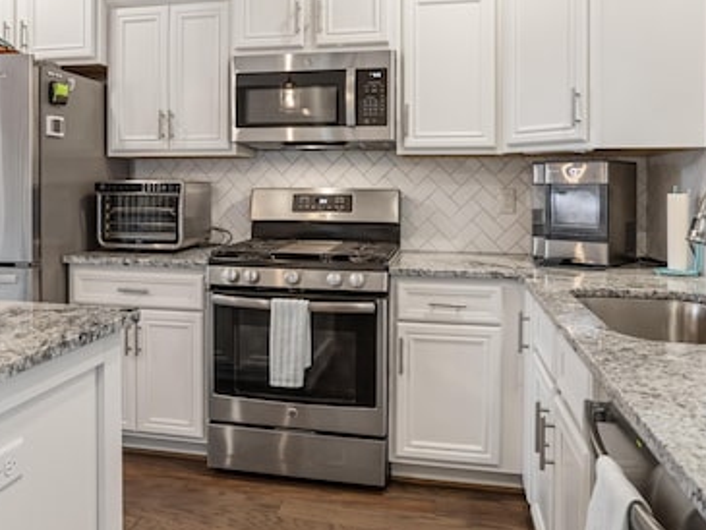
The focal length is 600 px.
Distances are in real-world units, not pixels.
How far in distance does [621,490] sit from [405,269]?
1640 millimetres

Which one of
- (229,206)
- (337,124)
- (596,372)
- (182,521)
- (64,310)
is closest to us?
(596,372)

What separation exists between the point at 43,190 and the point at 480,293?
1997 millimetres

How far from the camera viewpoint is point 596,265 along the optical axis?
8.00ft

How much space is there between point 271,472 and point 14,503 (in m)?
1.65

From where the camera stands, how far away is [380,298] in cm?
253

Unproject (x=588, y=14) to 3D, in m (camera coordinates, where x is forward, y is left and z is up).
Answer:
(2.25, -0.89, 0.95)

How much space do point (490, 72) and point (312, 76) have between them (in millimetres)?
814

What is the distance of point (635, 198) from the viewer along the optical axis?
2673 mm

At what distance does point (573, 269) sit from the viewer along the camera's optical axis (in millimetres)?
2440

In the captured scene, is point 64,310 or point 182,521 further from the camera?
point 182,521

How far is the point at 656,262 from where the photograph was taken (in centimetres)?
262

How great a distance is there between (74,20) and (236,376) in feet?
6.56

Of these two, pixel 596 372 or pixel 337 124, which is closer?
pixel 596 372

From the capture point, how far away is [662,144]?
2257 mm

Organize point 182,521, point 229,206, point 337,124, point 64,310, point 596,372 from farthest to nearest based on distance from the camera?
1. point 229,206
2. point 337,124
3. point 182,521
4. point 64,310
5. point 596,372

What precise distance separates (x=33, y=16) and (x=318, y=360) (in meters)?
2.31

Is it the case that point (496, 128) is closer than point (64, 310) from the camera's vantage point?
No

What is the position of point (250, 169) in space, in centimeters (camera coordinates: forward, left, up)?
(328, 57, 53)

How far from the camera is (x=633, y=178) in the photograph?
259 centimetres

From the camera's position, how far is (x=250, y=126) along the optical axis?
284 cm

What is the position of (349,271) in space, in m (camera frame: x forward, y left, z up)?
(2.53, 0.02, -0.02)

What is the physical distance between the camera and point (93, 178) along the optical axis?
121 inches
